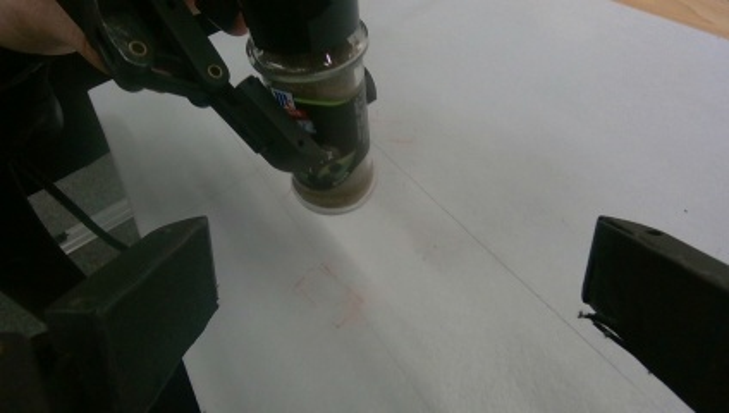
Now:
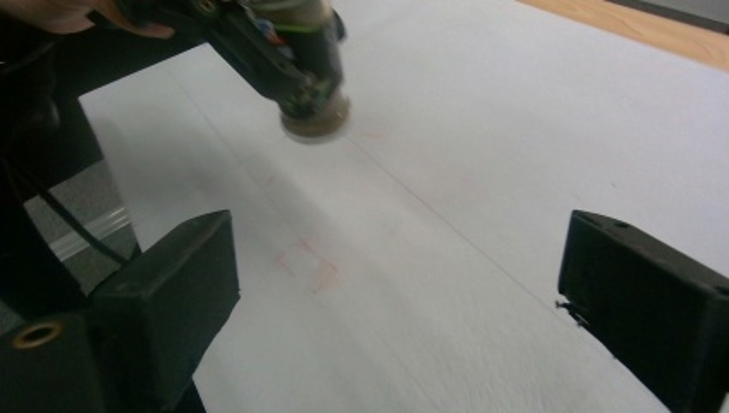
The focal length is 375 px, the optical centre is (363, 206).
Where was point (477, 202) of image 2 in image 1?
[522, 225]
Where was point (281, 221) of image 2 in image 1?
[300, 240]
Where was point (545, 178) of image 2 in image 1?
[602, 198]
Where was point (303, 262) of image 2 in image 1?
[324, 290]
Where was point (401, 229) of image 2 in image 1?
[435, 255]
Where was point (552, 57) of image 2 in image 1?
[606, 52]
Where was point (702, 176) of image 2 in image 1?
out of view
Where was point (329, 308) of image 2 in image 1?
[354, 347]
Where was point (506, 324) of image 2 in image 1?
[559, 377]
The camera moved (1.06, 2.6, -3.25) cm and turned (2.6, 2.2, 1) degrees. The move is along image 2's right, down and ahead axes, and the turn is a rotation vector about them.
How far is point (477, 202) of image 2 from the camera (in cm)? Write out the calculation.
Match in image 1: (522, 225)
Lens distortion: small
With the camera's turn undone = (522, 225) rotated by (-2.6, -2.2, -1) degrees = (506, 239)
Shift in y = 239 − 202 = 37 px
Pixels from centre = 239 − 206 = 33 px
Depth = (focal length × move down − pixels from centre × move ahead) / shift = (375 × 2.6 − 33 × (-3.25)) / 37 = (975 − (-107.25)) / 37 = 1082.25 / 37 = 29.2 cm
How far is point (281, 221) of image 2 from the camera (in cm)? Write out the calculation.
Match in image 1: (300, 240)
Lens distortion: small
With the camera's turn undone = (300, 240) rotated by (-2.6, -2.2, -1) degrees = (285, 259)
Shift in y = 259 − 221 = 38 px
Pixels from centre = 259 − 206 = 53 px
Depth = (focal length × move down − pixels from centre × move ahead) / shift = (375 × 2.6 − 53 × (-3.25)) / 38 = (975 − (-172.25)) / 38 = 1147.25 / 38 = 30.2 cm
